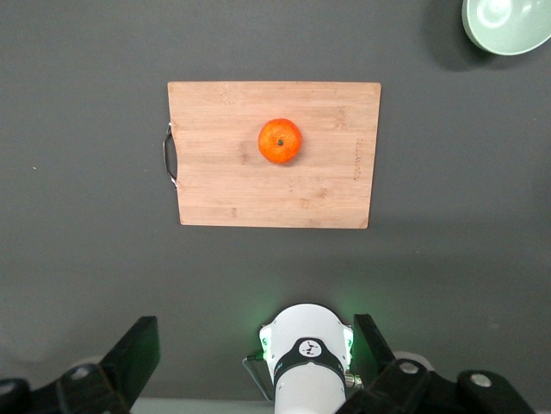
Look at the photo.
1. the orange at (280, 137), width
6.3 centimeters
